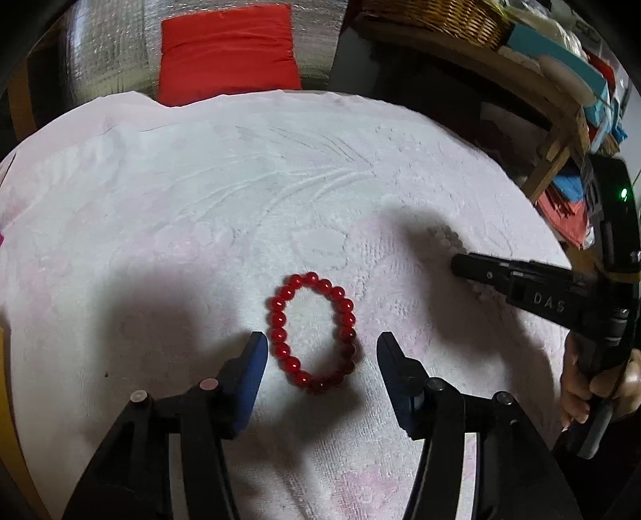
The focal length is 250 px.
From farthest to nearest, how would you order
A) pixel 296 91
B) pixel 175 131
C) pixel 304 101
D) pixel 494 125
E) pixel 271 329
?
pixel 494 125, pixel 296 91, pixel 304 101, pixel 175 131, pixel 271 329

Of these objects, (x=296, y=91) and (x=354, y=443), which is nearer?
(x=354, y=443)

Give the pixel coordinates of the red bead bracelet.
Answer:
(312, 332)

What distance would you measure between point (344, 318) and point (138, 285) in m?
0.14

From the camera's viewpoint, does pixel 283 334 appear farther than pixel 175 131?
No

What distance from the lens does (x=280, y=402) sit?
115 millimetres

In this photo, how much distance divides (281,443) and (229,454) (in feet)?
0.10

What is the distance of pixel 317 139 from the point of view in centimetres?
27.1

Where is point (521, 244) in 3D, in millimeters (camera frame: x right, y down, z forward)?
(264, -39, 240)

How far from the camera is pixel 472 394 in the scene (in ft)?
0.42

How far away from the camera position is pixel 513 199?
0.32 m

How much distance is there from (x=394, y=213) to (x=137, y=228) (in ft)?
0.73

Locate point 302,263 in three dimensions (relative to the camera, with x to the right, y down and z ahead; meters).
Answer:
(-0.012, -0.007, 0.163)

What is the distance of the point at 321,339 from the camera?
0.14 metres

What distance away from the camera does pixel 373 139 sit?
301mm

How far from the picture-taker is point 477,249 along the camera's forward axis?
0.21 m

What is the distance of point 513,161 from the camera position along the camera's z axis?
0.52m

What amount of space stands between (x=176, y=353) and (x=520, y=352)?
25.6 centimetres
